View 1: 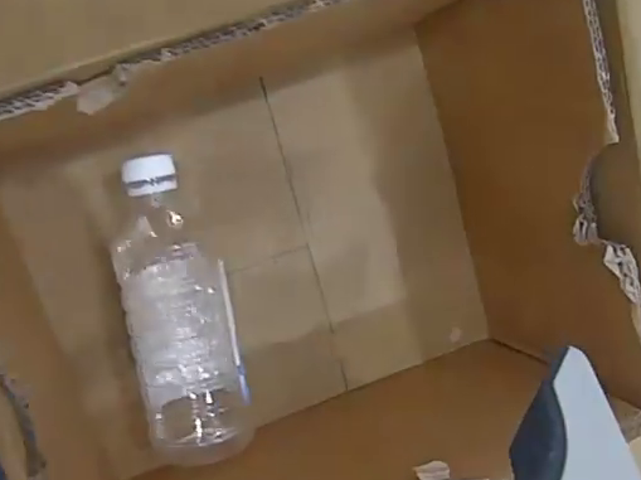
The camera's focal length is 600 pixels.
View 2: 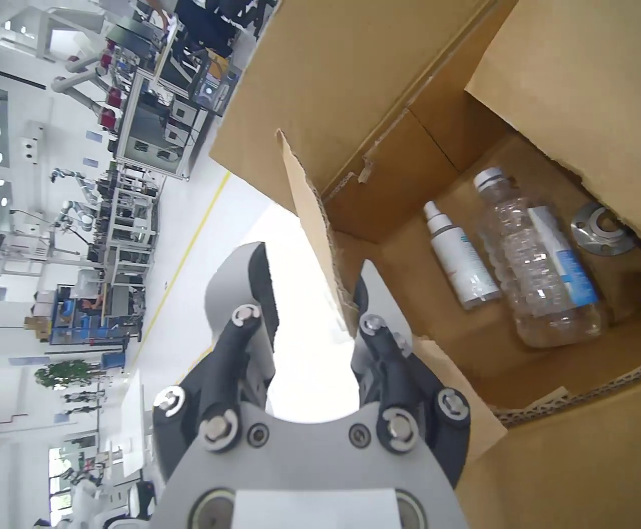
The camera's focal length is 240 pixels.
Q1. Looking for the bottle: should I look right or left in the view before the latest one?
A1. Left.

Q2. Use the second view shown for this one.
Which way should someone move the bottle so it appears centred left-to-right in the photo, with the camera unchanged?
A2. Left.

